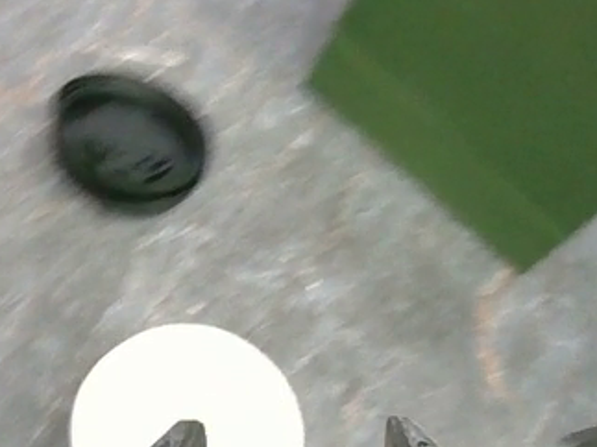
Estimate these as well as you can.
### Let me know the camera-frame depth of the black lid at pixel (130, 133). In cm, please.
47.1

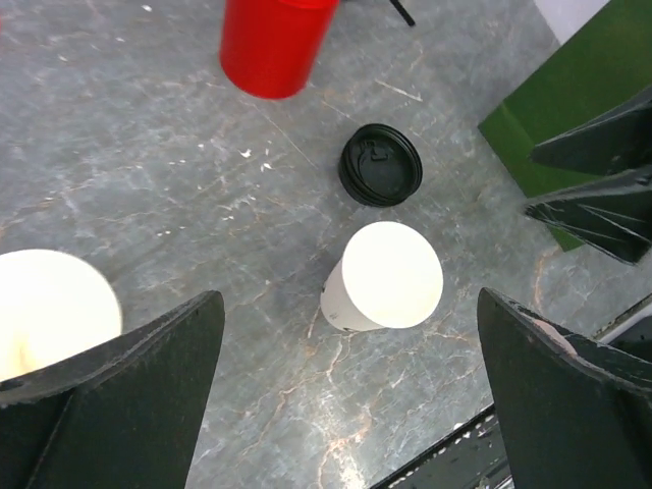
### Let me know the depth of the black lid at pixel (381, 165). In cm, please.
49.3

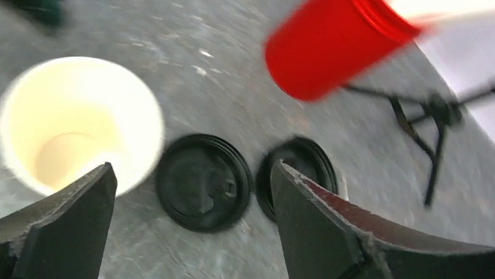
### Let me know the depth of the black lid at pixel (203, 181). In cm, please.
33.2

